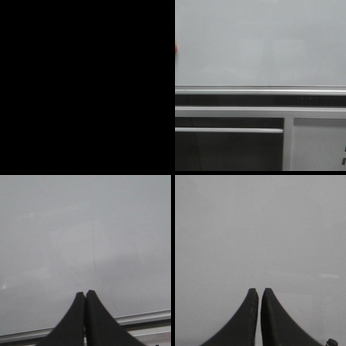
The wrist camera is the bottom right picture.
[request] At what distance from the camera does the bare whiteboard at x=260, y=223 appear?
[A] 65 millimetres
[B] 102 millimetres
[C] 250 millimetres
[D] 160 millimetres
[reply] [C]
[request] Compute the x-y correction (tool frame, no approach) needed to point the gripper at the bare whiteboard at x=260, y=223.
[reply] 2 millimetres right and 18 millimetres up
